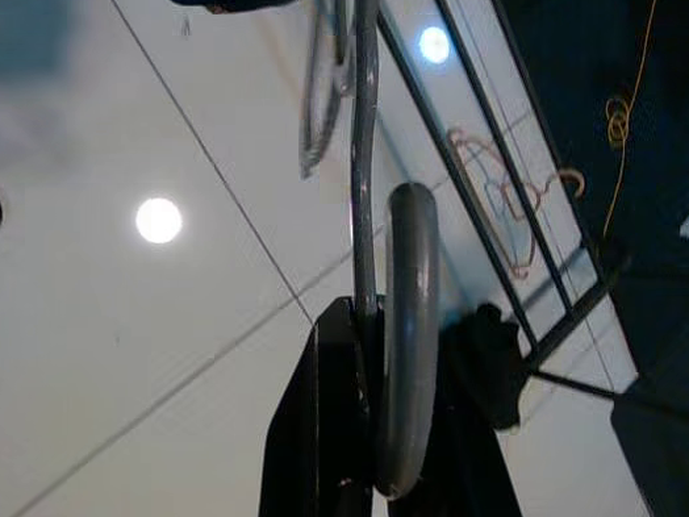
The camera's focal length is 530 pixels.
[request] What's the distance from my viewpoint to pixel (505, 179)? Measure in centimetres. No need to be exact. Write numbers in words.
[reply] One hundred three centimetres
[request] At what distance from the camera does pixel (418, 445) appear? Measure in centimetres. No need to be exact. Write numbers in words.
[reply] Seven centimetres
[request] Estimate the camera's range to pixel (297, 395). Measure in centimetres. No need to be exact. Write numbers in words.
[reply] Eight centimetres
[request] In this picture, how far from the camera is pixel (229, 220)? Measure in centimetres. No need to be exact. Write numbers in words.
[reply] Seventy-nine centimetres
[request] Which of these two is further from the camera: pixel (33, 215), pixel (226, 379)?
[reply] Pixel (226, 379)
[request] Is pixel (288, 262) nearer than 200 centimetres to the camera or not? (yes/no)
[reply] Yes
